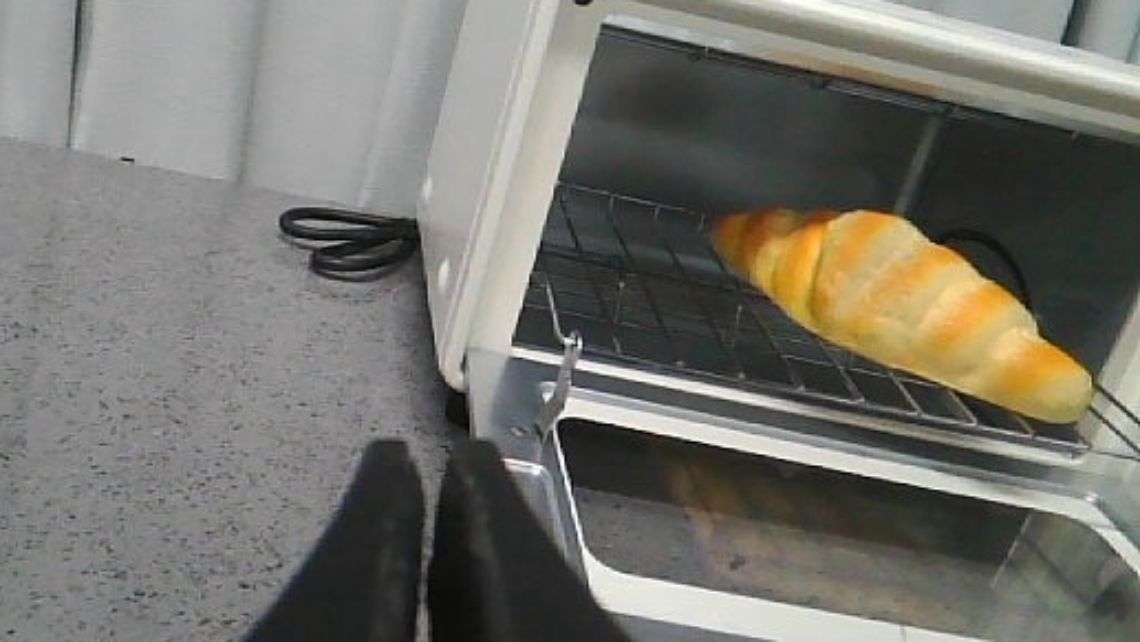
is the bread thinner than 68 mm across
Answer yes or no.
Yes
